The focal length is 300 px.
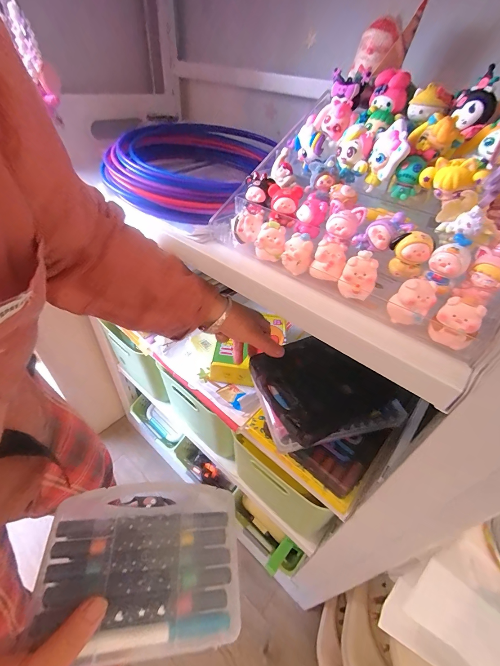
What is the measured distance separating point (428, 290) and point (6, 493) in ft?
1.456

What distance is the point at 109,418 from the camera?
1.045 meters

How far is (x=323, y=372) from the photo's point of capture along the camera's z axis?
427mm

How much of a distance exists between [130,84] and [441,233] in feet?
2.063

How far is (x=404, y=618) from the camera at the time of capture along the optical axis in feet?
1.201

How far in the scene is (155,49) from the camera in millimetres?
529

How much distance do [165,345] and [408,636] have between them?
530 millimetres

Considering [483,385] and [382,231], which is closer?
[483,385]

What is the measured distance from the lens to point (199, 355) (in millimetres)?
558

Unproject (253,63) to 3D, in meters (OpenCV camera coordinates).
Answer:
(0.006, -0.425, 0.465)

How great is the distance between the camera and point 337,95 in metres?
0.340

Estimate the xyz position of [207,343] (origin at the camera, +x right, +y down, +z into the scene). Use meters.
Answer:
(-0.085, 0.020, 0.581)

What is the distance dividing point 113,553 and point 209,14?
2.389ft

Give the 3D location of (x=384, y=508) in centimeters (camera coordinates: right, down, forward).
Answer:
(15.3, 19.9, 33.6)

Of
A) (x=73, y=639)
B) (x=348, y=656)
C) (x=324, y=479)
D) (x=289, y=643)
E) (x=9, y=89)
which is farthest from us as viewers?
(x=289, y=643)

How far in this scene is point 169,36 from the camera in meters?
0.515

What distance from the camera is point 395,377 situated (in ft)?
0.771

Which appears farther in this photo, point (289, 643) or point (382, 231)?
point (289, 643)

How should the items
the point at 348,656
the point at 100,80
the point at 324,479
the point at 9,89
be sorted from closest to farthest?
the point at 9,89 < the point at 324,479 < the point at 348,656 < the point at 100,80

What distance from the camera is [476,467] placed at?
23.7 centimetres

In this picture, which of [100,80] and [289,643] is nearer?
[100,80]

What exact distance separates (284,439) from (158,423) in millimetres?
657

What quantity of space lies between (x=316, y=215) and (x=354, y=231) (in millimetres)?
40
